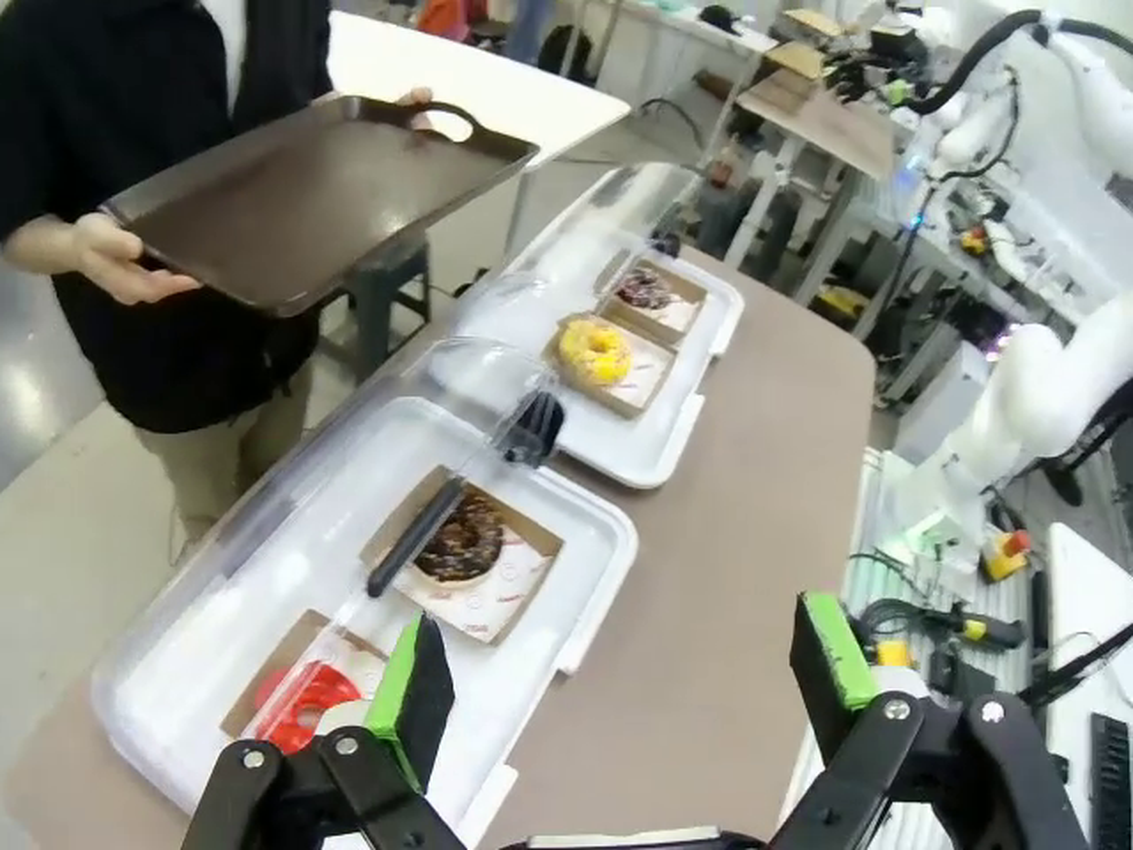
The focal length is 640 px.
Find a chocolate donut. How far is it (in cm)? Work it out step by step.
Position in the image: (462, 549)
Endpoints: (438, 582), (496, 508)
Span in the image = √((496 − 438)² + (582 − 508)²) = 94 px
True span ≈ 8.7 cm
Depth = focal length × true span / span in the image = 640 × 8.7 / 94 = 59.2 cm
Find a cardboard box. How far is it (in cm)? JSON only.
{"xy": [482, 610], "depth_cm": 55.1}
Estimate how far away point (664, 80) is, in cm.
361.3
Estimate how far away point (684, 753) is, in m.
0.521
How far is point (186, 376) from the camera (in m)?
0.703
